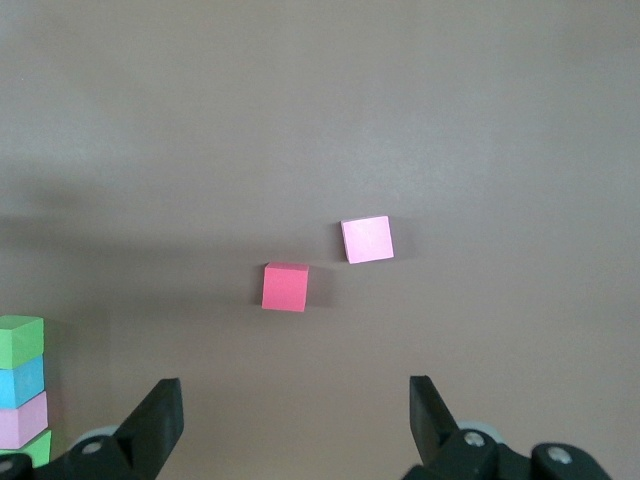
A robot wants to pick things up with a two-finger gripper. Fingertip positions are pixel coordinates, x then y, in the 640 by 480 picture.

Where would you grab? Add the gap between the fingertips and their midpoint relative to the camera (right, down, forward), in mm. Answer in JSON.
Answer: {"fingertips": [[337, 242], [394, 233]], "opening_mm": 83, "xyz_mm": [64, -5, 564]}

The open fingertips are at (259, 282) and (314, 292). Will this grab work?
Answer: Yes

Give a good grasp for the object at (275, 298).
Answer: [[259, 282], [314, 287]]

